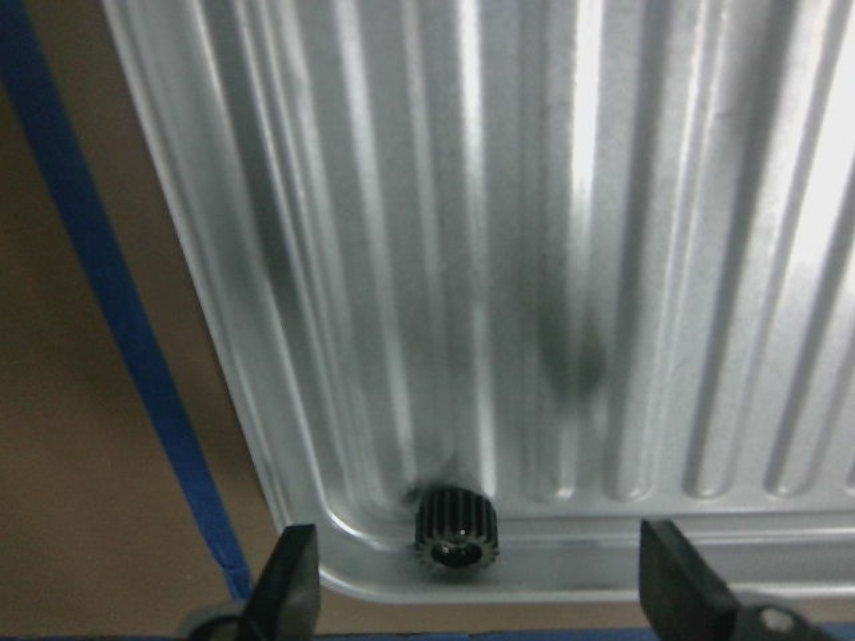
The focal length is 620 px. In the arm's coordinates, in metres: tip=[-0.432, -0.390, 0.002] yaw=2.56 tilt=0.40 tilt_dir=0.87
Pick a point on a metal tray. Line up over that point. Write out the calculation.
Metal tray: pixel (535, 267)
Spot straight below the gripper: (475, 544)
Error right in the picture ≈ 0.011 m
Error up in the picture ≈ 0.076 m
Picture right, in the arm's axes = (cos(yaw), sin(yaw)) = (cos(2.56), sin(2.56)) = (-0.836, 0.549)
Picture up, in the arm's axes = (-sin(yaw), cos(yaw)) = (-0.549, -0.836)
Move = error right × picture right + error up × picture up = 0.011 × (-0.836, 0.549) + 0.076 × (-0.549, -0.836) = (-0.051, -0.057) m
Goal = tip + move = (-0.432, -0.390) + (-0.051, -0.057) = (-0.483, -0.447) m
Length of the move = √((-0.051)² + (-0.057)²) = 0.076 m
Already lined up (within 0.02 m)? 0.076 ≥ 0.02, so no
